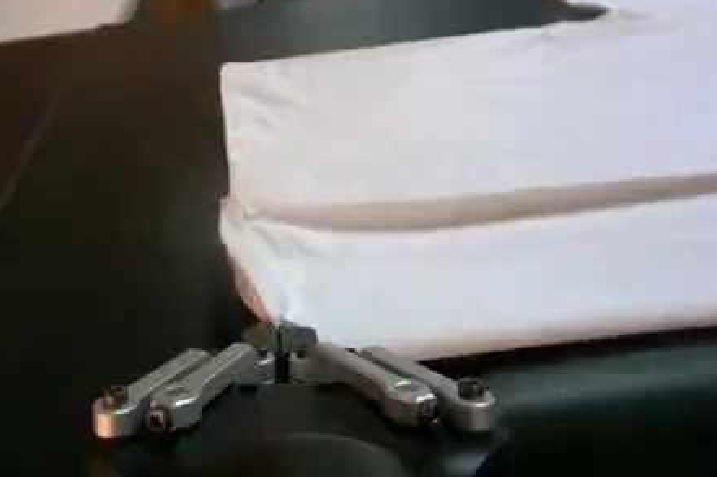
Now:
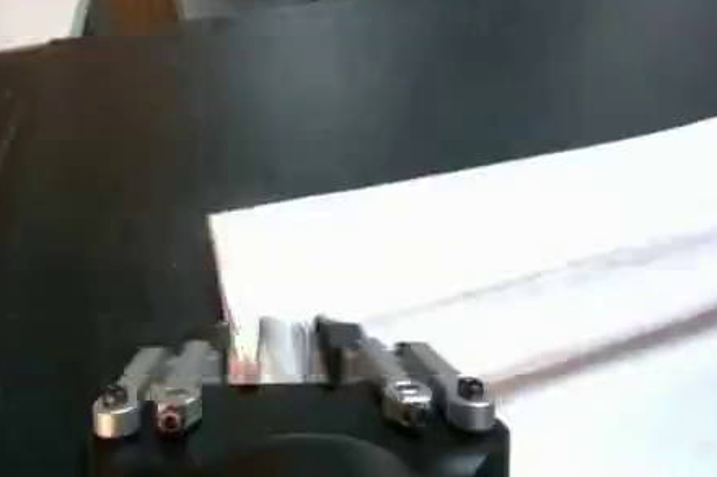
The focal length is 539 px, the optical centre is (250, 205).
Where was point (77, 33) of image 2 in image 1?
[121, 21]
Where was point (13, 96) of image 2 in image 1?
[64, 67]
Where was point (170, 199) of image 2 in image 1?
[188, 137]
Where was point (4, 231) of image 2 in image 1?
[49, 159]
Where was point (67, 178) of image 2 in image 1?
[104, 123]
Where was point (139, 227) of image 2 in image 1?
[160, 156]
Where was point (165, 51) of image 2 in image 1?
[197, 33]
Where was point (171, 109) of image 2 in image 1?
[197, 75]
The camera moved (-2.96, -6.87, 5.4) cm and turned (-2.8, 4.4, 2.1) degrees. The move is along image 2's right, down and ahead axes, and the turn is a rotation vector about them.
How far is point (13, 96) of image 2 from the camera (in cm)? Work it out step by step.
In image 1: (64, 67)
Lens distortion: small
Corrected for the turn = (64, 67) rotated by (2.8, -4.4, -2.1) degrees = (8, 42)
Shift in y = 42 − 96 = -54 px
Pixels from centre = 42 − 205 = -163 px
Depth = (focal length × move down − pixels from centre × move ahead) / shift = (539 × (-6.87) − (-163) × 5.4) / (-54) = (-3702.93 − (-880.2)) / (-54) = -2822.73 / (-54) = 52.3 cm
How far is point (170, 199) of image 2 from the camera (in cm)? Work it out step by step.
In image 1: (188, 137)
Lens distortion: small
Corrected for the turn = (188, 137) rotated by (2.8, -4.4, -2.1) degrees = (142, 112)
Shift in y = 112 − 199 = -87 px
Pixels from centre = 112 − 205 = -93 px
Depth = (focal length × move down − pixels from centre × move ahead) / shift = (539 × (-6.87) − (-93) × 5.4) / (-87) = (-3702.93 − (-502.2)) / (-87) = -3200.73 / (-87) = 36.8 cm
